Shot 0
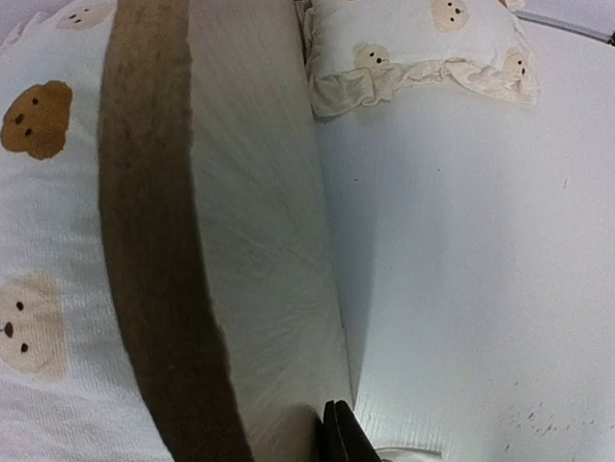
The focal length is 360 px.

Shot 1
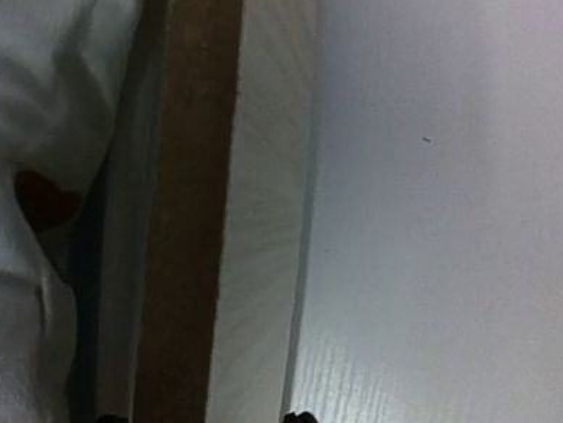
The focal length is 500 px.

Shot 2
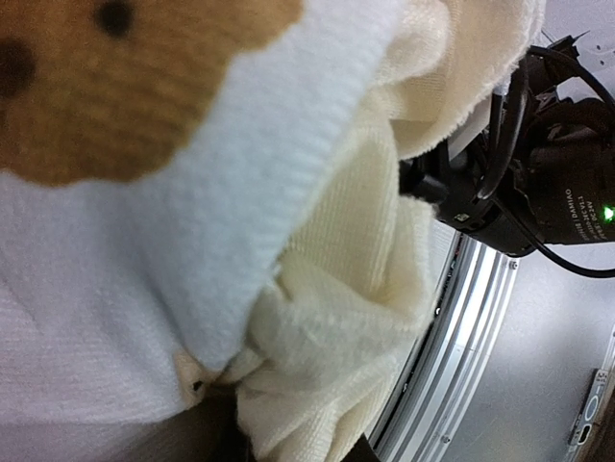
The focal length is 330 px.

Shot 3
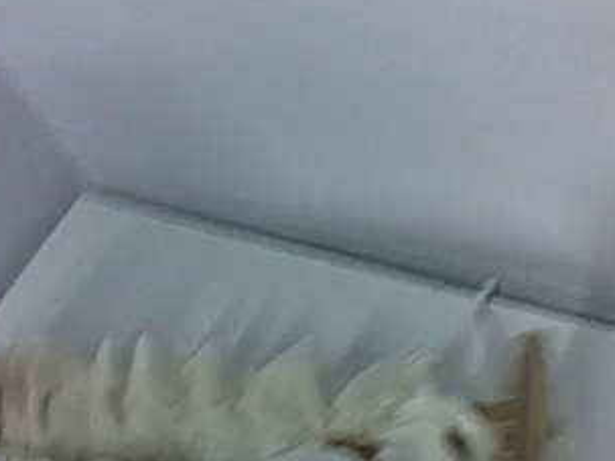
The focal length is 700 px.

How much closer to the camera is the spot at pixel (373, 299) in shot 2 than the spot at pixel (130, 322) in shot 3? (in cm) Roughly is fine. 59 centimetres.
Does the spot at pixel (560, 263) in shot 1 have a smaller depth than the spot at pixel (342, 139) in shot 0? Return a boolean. True
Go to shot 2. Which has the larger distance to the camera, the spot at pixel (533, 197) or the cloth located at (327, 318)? The spot at pixel (533, 197).
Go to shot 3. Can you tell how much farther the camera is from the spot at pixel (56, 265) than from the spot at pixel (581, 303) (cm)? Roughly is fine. Approximately 23 centimetres.
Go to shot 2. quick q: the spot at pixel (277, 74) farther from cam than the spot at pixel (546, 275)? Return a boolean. False
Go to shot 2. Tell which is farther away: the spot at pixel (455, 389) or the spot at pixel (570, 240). The spot at pixel (455, 389).
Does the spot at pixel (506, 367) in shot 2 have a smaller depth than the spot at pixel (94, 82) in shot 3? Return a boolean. True
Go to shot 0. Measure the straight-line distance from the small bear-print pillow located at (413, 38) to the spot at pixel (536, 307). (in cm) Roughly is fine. Approximately 25 centimetres.
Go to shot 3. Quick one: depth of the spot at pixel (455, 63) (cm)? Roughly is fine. Approximately 43 centimetres.
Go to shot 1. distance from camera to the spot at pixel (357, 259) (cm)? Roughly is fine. Approximately 22 centimetres.
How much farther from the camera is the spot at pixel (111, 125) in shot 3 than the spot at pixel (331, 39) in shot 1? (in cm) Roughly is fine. 49 centimetres.
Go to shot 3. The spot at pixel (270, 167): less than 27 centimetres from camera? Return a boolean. False
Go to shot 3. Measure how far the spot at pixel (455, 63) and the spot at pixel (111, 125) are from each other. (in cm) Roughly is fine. Approximately 41 centimetres.
